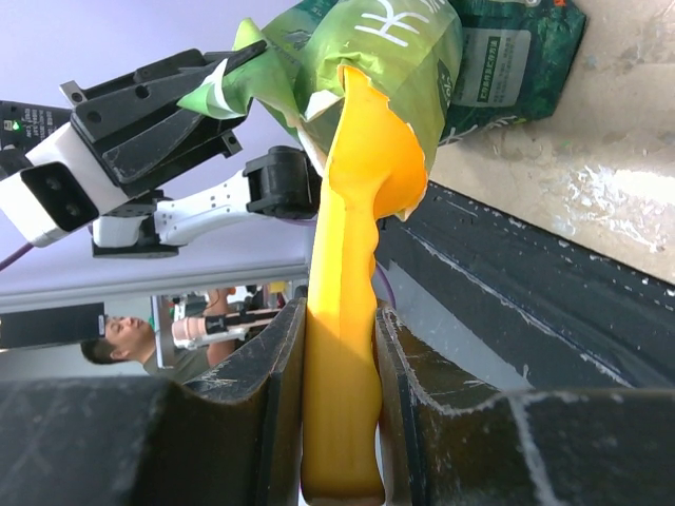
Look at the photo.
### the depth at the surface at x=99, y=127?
Roughly 9.9 in from the viewpoint.

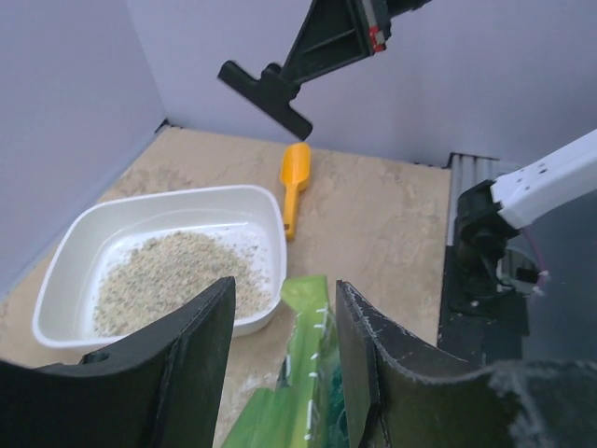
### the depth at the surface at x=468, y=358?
Roughly 19.8 in from the viewpoint.

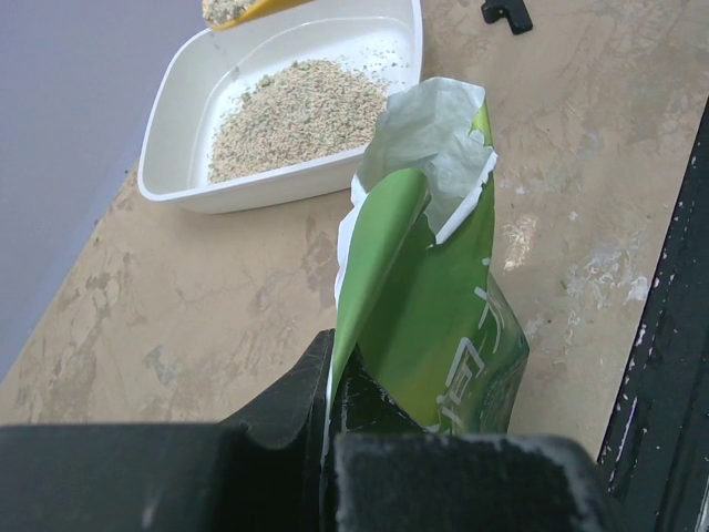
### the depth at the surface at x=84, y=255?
Roughly 25.0 in from the viewpoint.

